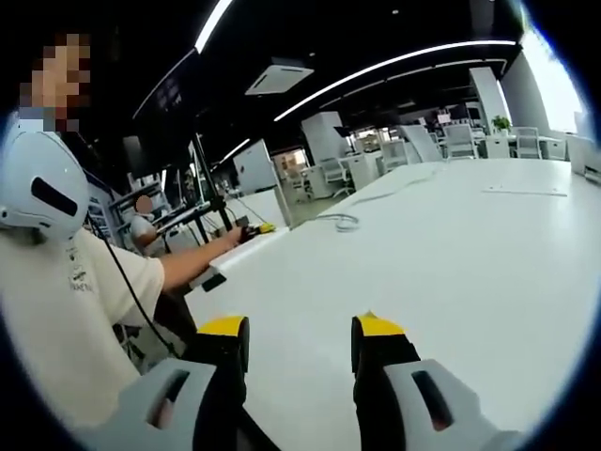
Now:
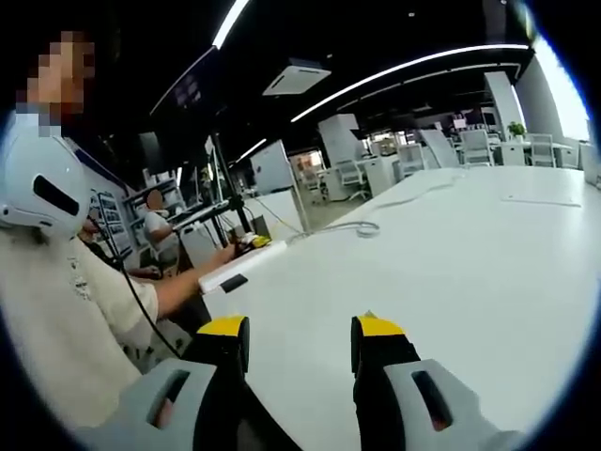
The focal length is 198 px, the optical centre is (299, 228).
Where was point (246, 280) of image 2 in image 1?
[225, 279]
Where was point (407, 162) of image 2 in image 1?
[390, 157]
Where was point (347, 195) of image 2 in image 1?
[332, 193]
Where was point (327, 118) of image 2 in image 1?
[310, 117]
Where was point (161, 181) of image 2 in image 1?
[146, 185]
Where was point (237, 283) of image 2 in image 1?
[216, 282]
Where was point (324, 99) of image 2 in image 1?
[307, 97]
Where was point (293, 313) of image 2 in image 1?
[267, 309]
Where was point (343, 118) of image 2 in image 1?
[326, 116]
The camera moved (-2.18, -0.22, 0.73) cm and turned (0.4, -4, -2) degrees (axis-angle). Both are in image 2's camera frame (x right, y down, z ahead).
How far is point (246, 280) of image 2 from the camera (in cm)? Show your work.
Match in image 1: (225, 279)
Lens distortion: too large to triangulate
Estimated depth ≈ 36.2 cm
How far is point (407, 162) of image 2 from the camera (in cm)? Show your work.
Match in image 1: (390, 157)
Lens distortion: too large to triangulate
Estimated depth ≈ 306.7 cm
